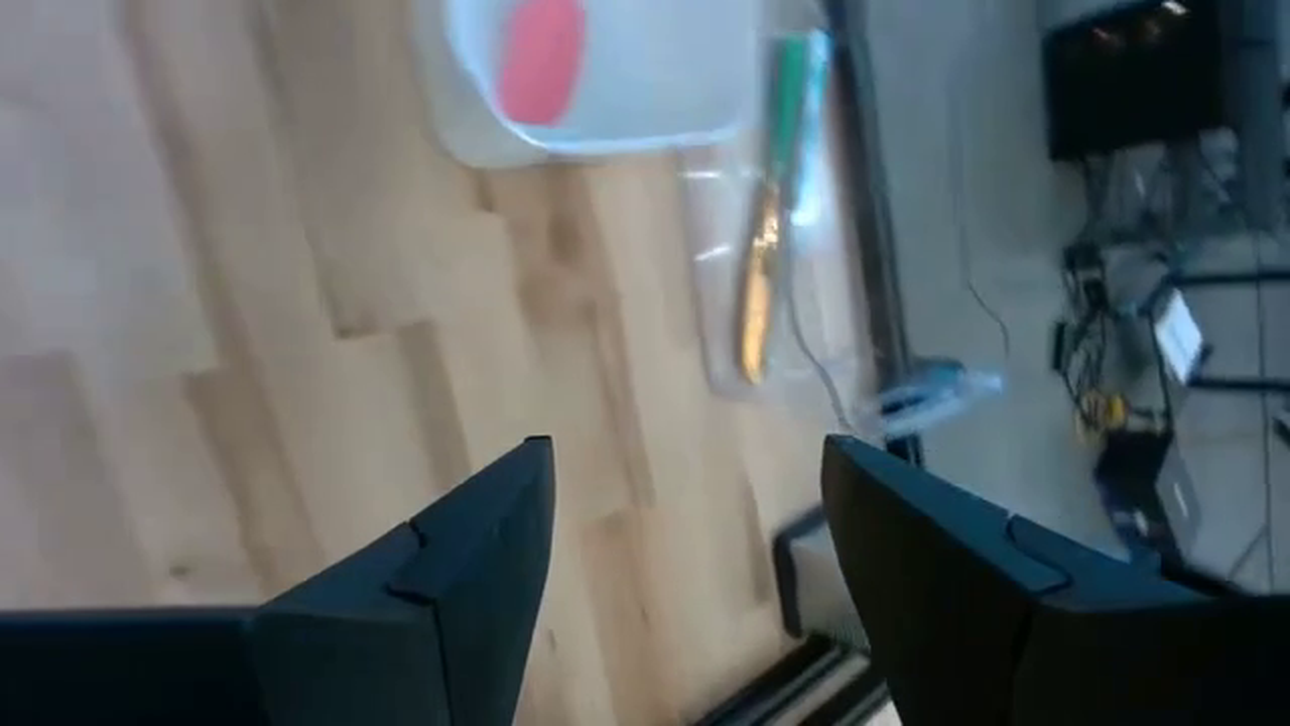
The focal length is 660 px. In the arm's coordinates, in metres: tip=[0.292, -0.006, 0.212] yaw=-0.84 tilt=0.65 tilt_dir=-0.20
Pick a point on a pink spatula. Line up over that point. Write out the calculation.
Pink spatula: pixel (545, 77)
Going straight down, the gripper lands at: (408, 401)
Offset right in the picture ≈ 0.060 m
Offset up in the picture ≈ 0.158 m
Picture right, in the arm's axes = (cos(yaw), sin(yaw)) = (cos(-0.84), sin(-0.84)) = (0.667, -0.745)
Picture up, in the arm's axes = (-sin(yaw), cos(yaw)) = (0.745, 0.667)
Move = offset right · picture right + offset up · picture up = 0.060 · (0.667, -0.745) + 0.158 · (0.745, 0.667) = (0.158, 0.061) m
New position = tip + move = (0.292, -0.006) + (0.158, 0.061) = (0.450, 0.055) m
Length of the move = √(0.158² + 0.061²) = 0.169 m
Lined up before moving (within 0.02 m)? 0.169 ≥ 0.02, so no
